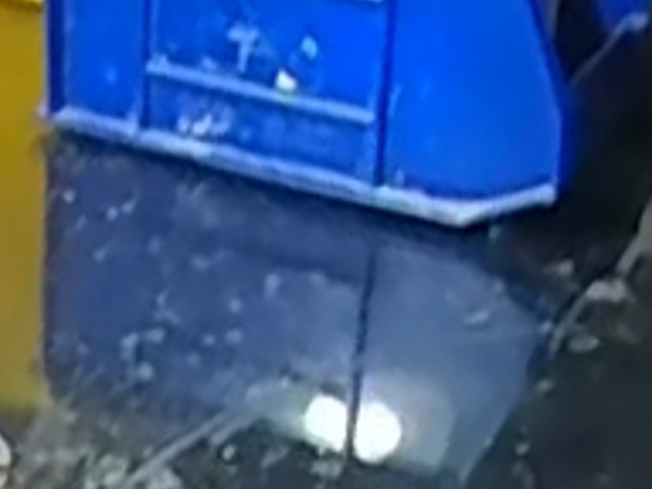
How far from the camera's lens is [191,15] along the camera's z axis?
57.9cm

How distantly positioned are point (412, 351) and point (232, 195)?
0.07 m

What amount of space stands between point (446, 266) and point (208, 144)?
0.280 ft

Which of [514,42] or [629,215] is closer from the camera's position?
[514,42]

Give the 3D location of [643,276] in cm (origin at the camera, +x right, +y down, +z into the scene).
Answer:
(8.7, 0.9, 54.4)

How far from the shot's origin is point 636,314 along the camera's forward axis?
52.6cm

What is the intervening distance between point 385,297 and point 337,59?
7.1cm

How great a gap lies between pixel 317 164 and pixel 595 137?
93 millimetres

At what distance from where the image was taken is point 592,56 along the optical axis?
24.43 inches

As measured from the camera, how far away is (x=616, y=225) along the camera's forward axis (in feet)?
2.07

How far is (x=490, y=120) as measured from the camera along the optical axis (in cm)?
55.0

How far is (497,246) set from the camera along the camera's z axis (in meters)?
0.56

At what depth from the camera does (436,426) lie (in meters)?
0.58

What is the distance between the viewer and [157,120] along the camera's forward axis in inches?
23.48

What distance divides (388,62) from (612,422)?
5.30 inches

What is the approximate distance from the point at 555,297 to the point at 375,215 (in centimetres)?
6.5

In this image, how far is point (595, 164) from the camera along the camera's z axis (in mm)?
620

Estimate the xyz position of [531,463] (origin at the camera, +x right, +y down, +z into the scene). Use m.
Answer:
(0.048, 0.051, 0.458)

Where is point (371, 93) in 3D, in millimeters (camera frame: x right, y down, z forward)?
(13, -43, 563)
